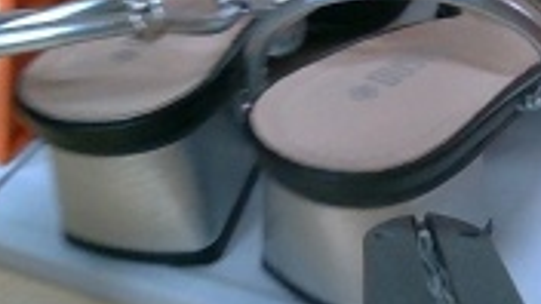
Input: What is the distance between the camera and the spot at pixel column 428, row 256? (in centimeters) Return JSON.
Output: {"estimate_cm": 9.3}
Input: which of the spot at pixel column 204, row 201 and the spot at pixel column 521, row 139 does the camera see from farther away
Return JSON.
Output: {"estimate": "spot at pixel column 521, row 139"}
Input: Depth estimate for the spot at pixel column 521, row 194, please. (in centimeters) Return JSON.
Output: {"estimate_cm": 19.9}
